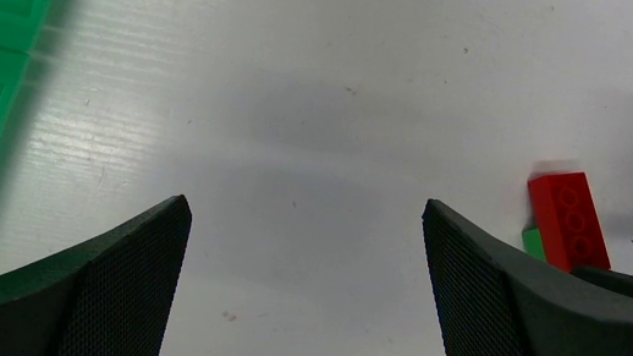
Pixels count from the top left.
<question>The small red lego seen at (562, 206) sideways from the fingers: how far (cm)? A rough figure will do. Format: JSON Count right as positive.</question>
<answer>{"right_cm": 16}</answer>
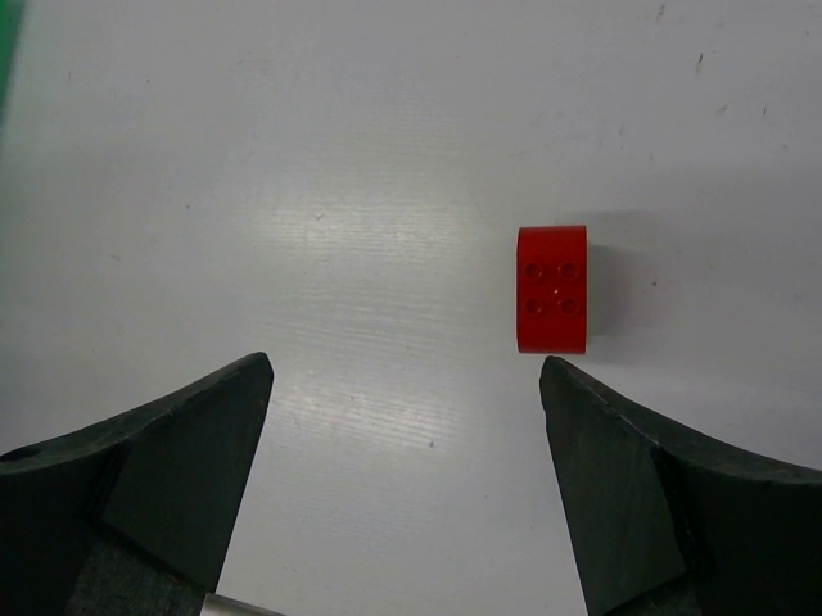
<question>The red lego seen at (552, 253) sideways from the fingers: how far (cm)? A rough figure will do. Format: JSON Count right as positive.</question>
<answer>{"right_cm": 7}</answer>
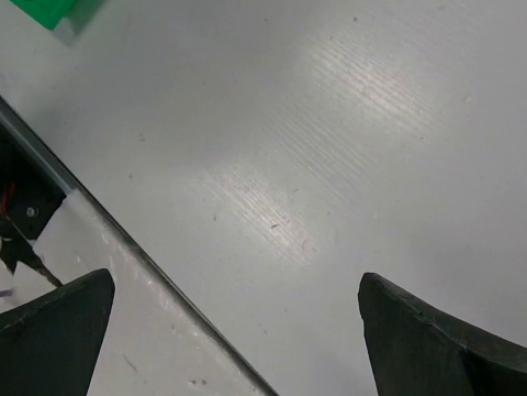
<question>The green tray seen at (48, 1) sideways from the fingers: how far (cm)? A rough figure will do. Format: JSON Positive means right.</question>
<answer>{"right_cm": -20}</answer>
